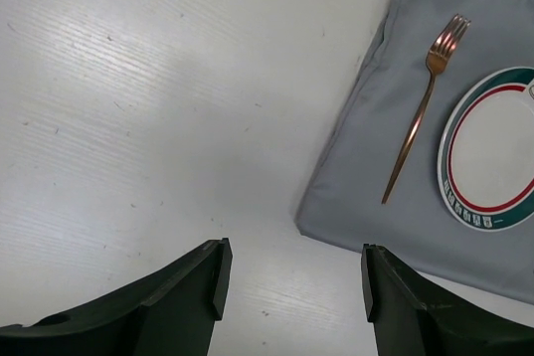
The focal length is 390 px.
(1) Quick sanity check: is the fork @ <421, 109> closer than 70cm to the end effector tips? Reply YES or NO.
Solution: YES
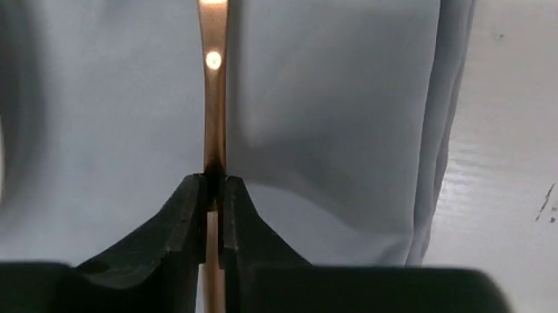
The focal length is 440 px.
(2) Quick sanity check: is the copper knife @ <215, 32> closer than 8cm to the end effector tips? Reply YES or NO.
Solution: YES
